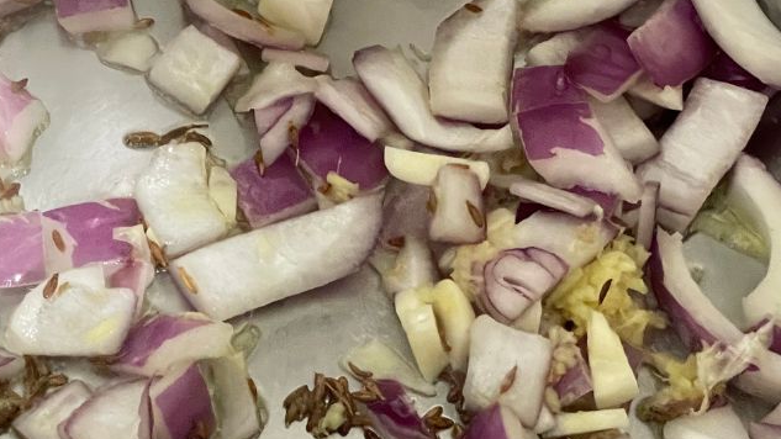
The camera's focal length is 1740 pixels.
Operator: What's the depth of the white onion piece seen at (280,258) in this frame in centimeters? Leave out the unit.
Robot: 27.1
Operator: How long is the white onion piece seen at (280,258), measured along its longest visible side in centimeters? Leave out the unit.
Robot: 3.3
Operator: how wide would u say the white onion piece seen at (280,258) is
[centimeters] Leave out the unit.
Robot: 1.1
